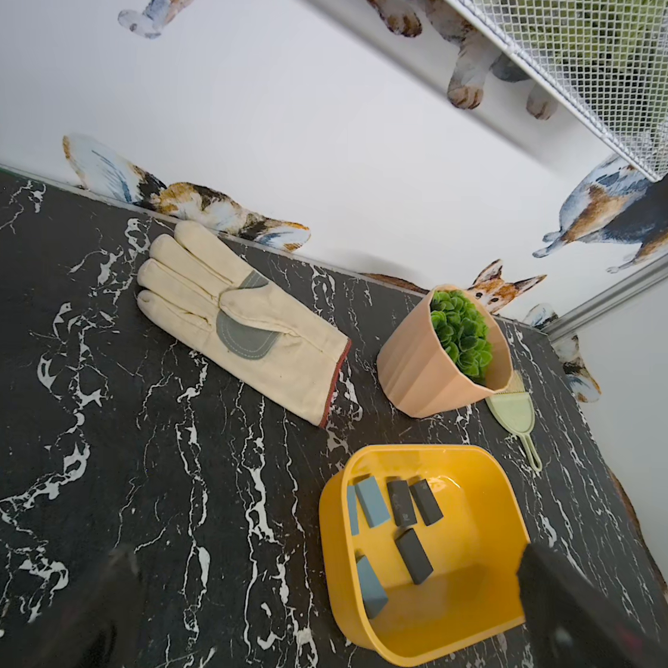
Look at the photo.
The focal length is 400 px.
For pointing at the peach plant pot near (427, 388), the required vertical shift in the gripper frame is down.
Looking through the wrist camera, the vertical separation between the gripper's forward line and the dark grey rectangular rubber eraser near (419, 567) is 30 centimeters down.
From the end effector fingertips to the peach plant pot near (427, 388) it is 37 centimeters.
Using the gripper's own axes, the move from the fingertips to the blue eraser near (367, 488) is 4 centimeters right, 24 centimeters down and 25 centimeters forward.
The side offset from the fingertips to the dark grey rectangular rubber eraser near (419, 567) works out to 9 centimeters right.
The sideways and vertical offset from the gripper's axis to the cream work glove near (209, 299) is 13 centimeters left and 7 centimeters down.
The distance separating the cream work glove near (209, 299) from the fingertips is 37 centimeters.
